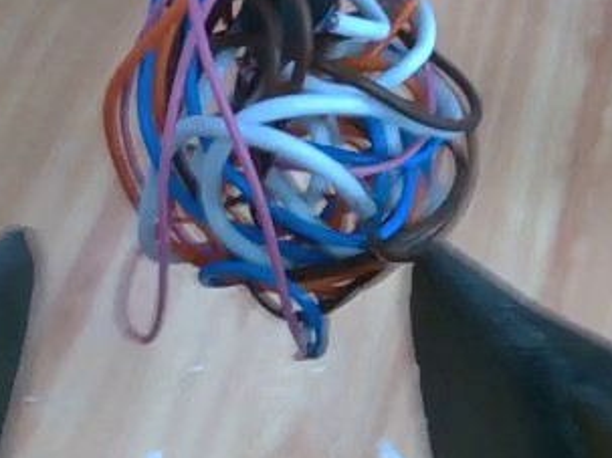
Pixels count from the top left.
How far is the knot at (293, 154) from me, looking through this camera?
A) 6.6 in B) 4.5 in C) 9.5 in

B) 4.5 in

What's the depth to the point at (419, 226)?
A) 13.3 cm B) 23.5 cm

A) 13.3 cm

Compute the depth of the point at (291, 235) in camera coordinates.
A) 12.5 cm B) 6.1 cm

A) 12.5 cm

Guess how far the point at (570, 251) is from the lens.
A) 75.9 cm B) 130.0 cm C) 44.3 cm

C) 44.3 cm

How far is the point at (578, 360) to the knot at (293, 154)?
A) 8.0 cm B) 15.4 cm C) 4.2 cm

C) 4.2 cm

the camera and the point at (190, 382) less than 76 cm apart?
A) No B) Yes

B) Yes

